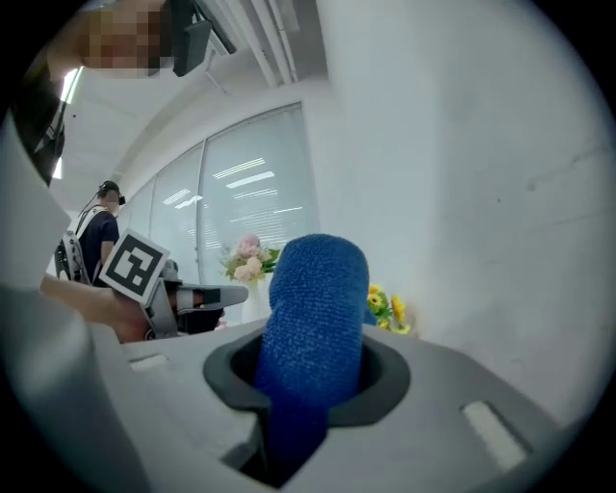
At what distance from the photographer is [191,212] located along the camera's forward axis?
112.2cm

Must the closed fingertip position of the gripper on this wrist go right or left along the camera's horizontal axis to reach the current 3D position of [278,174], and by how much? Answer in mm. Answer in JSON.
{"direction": "left", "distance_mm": 223}

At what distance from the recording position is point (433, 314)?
0.23 m

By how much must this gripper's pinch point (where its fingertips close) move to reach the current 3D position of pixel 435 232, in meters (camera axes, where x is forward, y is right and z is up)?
(0.117, 0.244, 0.079)

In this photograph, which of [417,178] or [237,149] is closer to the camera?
[417,178]

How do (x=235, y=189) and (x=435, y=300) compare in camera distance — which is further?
(x=235, y=189)

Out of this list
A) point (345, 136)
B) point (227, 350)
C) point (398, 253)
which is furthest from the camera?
point (345, 136)

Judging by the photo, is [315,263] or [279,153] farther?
[279,153]

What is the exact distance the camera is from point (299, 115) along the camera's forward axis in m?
0.97

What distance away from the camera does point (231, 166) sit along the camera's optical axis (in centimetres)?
107.1

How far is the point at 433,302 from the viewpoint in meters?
0.23

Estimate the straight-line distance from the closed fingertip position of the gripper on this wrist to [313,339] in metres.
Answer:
0.05

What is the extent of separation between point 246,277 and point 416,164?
0.47 metres

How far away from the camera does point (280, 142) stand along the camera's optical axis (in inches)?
39.04

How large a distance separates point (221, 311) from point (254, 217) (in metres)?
0.95

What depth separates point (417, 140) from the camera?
0.690ft

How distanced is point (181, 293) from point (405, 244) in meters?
0.47

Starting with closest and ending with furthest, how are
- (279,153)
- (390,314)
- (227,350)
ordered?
(227,350)
(390,314)
(279,153)

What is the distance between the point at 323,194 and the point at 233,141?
40.99 inches

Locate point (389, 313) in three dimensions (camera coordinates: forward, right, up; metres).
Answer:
(0.288, 0.179, -0.153)

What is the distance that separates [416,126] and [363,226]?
2.142 ft

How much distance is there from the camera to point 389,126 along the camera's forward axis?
295 millimetres

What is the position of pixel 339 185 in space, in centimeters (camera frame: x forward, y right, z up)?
(86.3, 18.3, 38.1)

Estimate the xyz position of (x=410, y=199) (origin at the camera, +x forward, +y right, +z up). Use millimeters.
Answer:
(295, 238, 110)

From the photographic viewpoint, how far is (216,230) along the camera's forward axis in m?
1.09

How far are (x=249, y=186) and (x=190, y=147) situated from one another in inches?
40.17

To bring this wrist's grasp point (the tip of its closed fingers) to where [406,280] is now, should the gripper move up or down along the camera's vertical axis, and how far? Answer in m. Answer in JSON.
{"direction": "down", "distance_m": 0.046}
